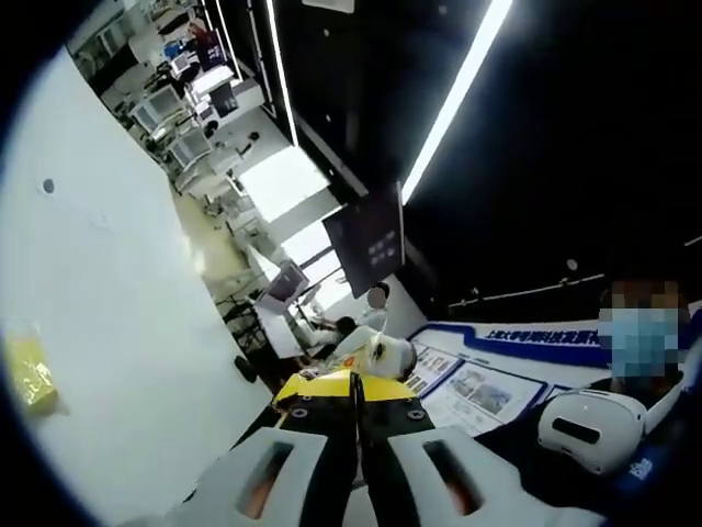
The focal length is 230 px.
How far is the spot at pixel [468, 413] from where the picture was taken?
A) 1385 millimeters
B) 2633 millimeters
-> A
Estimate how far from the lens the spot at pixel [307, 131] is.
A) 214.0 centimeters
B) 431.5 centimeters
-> B
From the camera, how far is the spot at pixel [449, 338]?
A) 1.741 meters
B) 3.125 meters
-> B
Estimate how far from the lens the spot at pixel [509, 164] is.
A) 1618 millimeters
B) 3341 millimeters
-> A
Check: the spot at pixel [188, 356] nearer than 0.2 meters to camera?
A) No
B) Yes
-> A
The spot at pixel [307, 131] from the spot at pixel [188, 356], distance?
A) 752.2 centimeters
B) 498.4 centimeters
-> B
